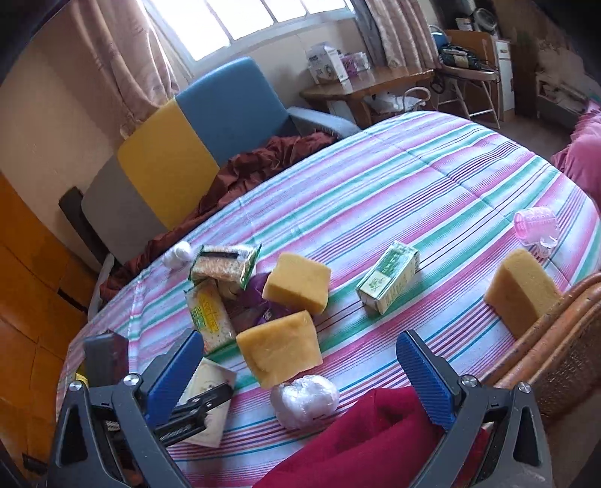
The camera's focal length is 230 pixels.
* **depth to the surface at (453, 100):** 108.2 centimetres.
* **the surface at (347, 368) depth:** 20.3 centimetres.
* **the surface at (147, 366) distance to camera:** 31.2 centimetres.
